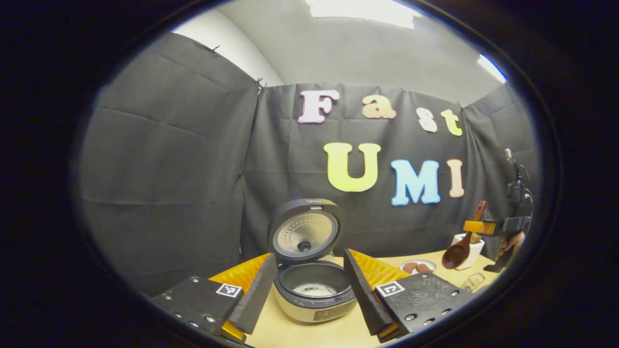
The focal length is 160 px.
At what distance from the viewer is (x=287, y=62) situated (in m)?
2.25

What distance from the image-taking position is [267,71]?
2.26 meters

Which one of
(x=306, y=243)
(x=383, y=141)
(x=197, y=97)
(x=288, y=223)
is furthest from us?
(x=383, y=141)

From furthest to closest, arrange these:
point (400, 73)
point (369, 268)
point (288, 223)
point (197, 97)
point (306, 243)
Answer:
point (400, 73) → point (197, 97) → point (306, 243) → point (288, 223) → point (369, 268)

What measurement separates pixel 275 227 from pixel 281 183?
59.6 cm

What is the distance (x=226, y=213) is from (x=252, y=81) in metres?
1.27

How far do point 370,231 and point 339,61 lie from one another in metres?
3.08

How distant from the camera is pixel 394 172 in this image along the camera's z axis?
34.75 inches

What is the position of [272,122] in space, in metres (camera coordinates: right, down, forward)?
(-0.279, -0.472, 1.083)

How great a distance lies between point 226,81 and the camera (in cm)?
79.2

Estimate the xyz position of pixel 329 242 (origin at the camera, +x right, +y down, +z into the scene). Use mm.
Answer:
(66, 254, 480)

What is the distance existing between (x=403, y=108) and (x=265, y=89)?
1.22m

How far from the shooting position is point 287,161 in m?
1.00

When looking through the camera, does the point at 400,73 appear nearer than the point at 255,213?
No

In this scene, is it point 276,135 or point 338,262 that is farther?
point 276,135

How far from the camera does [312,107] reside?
1.07 metres

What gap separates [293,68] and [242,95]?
2.37 metres

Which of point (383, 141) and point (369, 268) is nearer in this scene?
point (369, 268)

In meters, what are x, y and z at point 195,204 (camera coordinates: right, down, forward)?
(-0.593, 0.162, 0.631)

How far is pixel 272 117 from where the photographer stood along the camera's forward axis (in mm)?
1093

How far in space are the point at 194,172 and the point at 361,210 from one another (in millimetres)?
981

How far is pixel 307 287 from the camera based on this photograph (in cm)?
40.0

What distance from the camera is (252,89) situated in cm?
108.3
